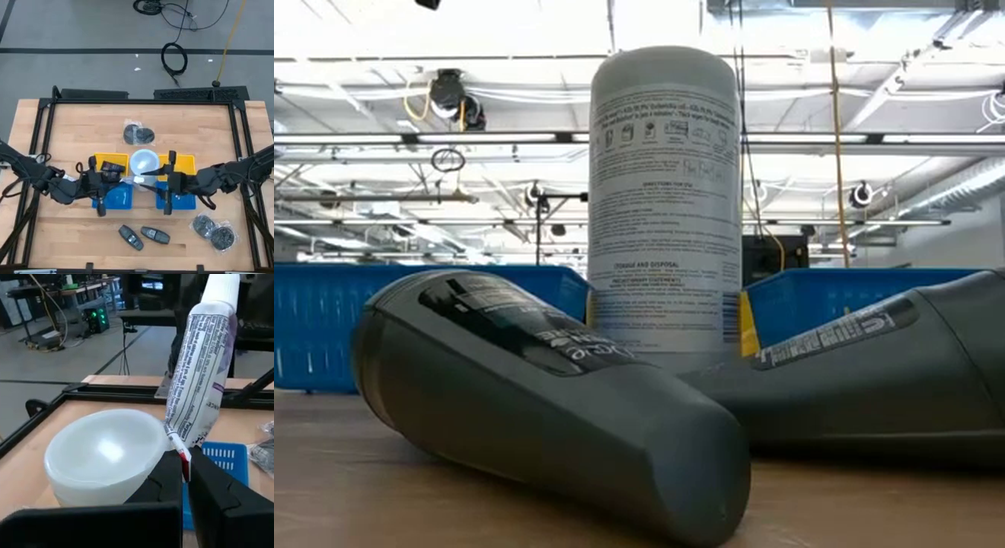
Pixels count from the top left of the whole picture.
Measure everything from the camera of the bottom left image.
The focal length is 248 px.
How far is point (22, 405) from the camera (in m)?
2.584
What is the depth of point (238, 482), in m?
0.072
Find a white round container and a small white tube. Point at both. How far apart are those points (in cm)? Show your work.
White round container: at (106, 456), depth ≈ 19.2 cm
Small white tube: at (199, 373), depth ≈ 10.8 cm
Gap across the image ≈ 7.8 cm
Depth gap = 19.2 - 10.8 = 8.4 cm
Total distance = √(gap across the image² + depth gap²) = √(7.8² + 8.4²) = 11.5 cm
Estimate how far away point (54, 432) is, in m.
0.604
